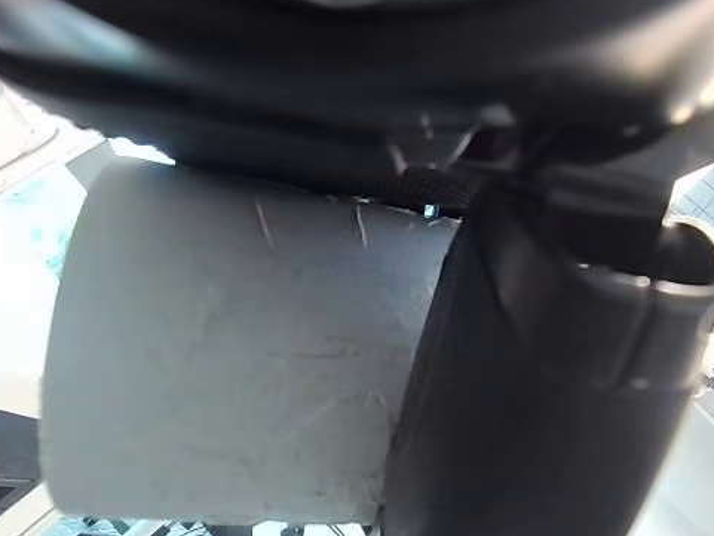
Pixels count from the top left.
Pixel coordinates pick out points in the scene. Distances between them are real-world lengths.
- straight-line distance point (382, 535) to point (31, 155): 101.9 centimetres.
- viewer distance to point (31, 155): 88.2 centimetres.
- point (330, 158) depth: 6.6 centimetres.
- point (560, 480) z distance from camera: 5.6 centimetres.
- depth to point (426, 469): 6.6 centimetres.
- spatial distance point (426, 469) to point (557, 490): 1.9 centimetres.
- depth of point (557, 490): 5.6 centimetres.
